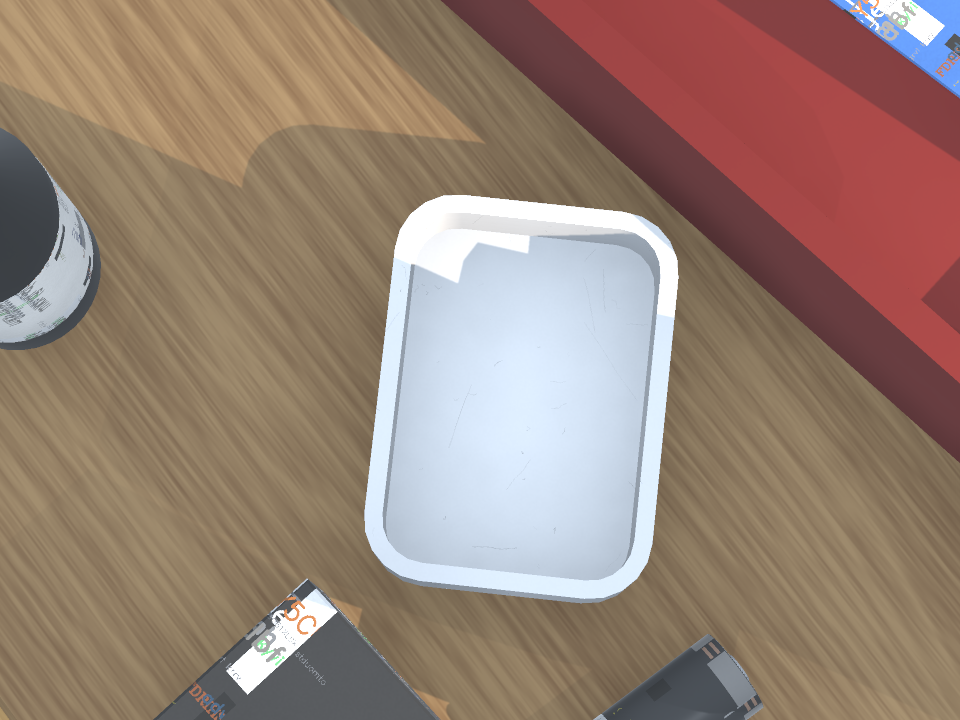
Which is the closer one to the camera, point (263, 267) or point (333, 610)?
point (333, 610)

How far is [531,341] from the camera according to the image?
28.02 inches

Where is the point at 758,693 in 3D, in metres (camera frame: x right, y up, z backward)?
(0.081, -0.097, -0.699)

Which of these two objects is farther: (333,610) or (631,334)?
(631,334)

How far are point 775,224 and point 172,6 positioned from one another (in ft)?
0.67

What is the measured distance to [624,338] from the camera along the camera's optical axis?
0.71 metres

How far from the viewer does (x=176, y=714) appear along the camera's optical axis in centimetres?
62.4

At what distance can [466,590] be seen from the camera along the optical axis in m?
0.70

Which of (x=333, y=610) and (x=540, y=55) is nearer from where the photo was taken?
(x=333, y=610)

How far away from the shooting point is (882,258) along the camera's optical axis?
71.5 centimetres

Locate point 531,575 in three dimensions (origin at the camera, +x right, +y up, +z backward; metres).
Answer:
(0.014, -0.061, -0.678)

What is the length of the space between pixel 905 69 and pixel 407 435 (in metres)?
0.19

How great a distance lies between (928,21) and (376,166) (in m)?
0.18

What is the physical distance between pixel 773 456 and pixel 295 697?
169mm

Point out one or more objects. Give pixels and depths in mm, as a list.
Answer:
- tray (522,399): 709 mm

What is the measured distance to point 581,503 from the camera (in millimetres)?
704

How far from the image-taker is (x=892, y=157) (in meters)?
0.72

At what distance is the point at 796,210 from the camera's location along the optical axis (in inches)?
25.35
